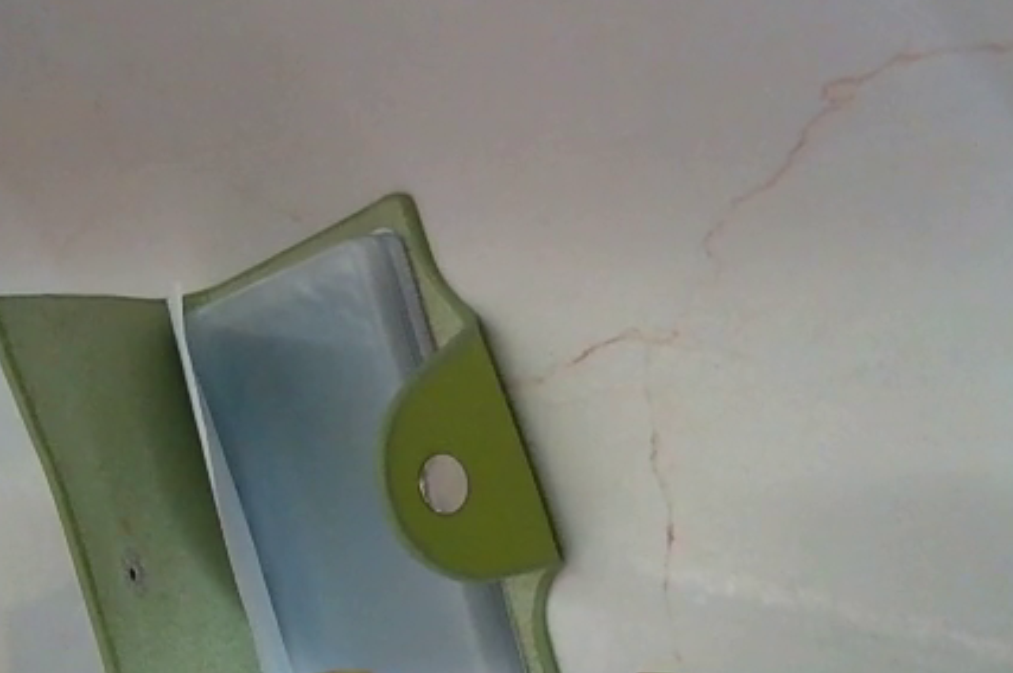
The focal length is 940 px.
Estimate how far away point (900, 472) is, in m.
0.132
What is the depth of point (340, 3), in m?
0.182
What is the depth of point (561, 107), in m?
0.154
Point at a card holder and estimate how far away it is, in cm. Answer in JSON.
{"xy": [283, 449], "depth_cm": 20.1}
